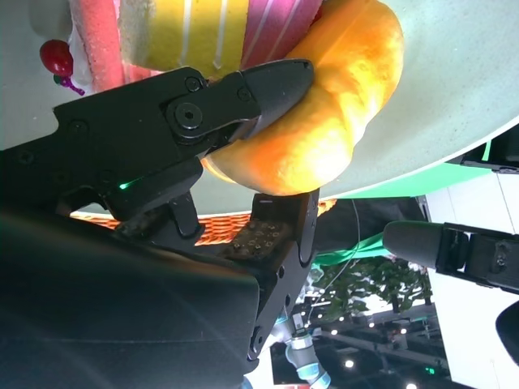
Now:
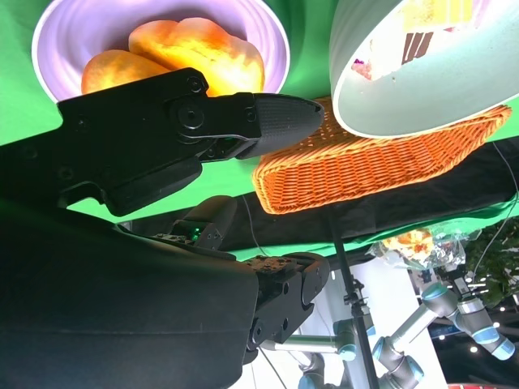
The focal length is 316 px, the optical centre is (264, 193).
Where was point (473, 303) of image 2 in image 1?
[304, 339]
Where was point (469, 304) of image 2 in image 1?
[300, 340]
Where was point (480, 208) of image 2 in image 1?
[326, 252]
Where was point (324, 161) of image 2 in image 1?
hidden
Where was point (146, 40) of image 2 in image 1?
out of view
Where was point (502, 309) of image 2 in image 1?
[340, 321]
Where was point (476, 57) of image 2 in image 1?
hidden
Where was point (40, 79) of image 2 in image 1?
out of view
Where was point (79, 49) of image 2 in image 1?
out of view
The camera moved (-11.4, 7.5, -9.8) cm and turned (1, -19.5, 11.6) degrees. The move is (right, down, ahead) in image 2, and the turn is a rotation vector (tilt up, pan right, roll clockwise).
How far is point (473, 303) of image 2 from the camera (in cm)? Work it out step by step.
Match in image 1: (304, 339)
Lens distortion: small
Corrected for the turn = (304, 339) rotated by (-1, 19.5, -11.6) degrees = (458, 341)
Parallax in y = 341 − 303 = 38 px
Pixels from centre = 341 − 193 = 148 px
Depth = (focal length × move down − pixels from centre × move ahead) / parallax = (316 × 7.5 − 148 × (-9.8)) / 38 = (2370 − (-1450.4)) / 38 = 3820.4 / 38 = 100.5 cm
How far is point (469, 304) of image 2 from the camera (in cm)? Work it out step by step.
Match in image 1: (300, 340)
Lens distortion: small
Corrected for the turn = (300, 340) rotated by (-1, 19.5, -11.6) degrees = (454, 342)
Parallax in y = 342 − 304 = 38 px
Pixels from centre = 342 − 193 = 149 px
Depth = (focal length × move down − pixels from centre × move ahead) / parallax = (316 × 7.5 − 149 × (-9.8)) / 38 = (2370 − (-1460.2)) / 38 = 3830.2 / 38 = 100.8 cm
